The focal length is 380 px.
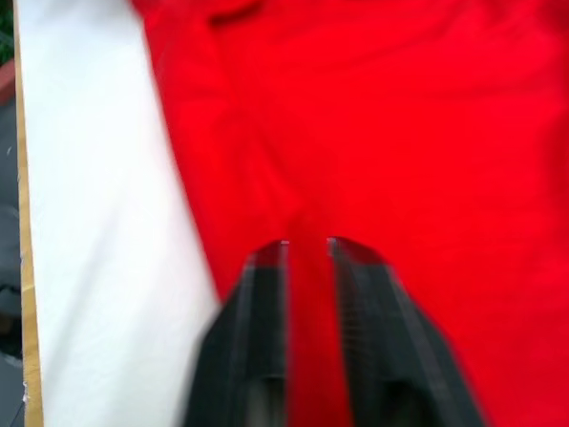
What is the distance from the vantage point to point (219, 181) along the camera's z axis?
16.9 cm

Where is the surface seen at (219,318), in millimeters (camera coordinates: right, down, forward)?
(-12, 20, 71)

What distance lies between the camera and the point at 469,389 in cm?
6.0

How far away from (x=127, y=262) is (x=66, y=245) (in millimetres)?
33

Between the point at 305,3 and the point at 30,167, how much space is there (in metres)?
0.197

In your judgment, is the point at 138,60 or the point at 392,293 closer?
the point at 392,293

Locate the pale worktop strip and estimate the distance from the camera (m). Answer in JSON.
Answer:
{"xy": [97, 223], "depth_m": 0.174}

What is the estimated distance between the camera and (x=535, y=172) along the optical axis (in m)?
0.154

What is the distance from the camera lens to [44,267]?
0.162m

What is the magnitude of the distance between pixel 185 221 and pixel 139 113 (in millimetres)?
83

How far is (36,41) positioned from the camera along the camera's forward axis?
10.39 inches

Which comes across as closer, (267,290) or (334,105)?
(267,290)

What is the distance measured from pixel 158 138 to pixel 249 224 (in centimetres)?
8.1

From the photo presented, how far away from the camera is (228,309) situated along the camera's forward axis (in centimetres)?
7.2

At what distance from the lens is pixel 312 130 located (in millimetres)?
184

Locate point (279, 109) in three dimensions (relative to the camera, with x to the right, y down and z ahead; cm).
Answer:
(-0.3, -5.4, 19.5)

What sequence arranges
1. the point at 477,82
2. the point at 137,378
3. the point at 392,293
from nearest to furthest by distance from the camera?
1. the point at 392,293
2. the point at 137,378
3. the point at 477,82

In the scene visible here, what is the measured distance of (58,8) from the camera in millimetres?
286
